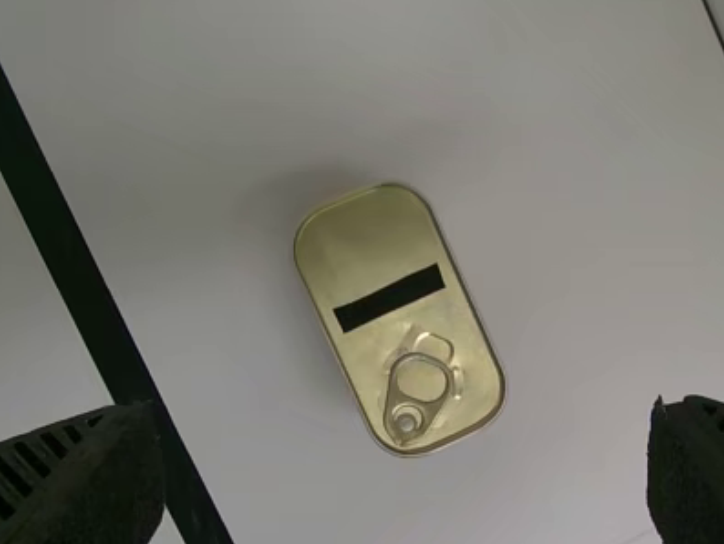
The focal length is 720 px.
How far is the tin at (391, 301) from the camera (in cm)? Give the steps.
Actual size ≈ 10.0 cm
Edge pixels: (344, 195), (454, 441)
Apparent size = √((454 − 344)² + (441 − 195)²) = 269 px
Distance = focal length × actual size ÷ apparent size = 720 × 10.0 ÷ 269 = 26.8 cm
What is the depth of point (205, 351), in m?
0.306
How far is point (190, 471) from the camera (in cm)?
30.5
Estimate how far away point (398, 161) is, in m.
0.318
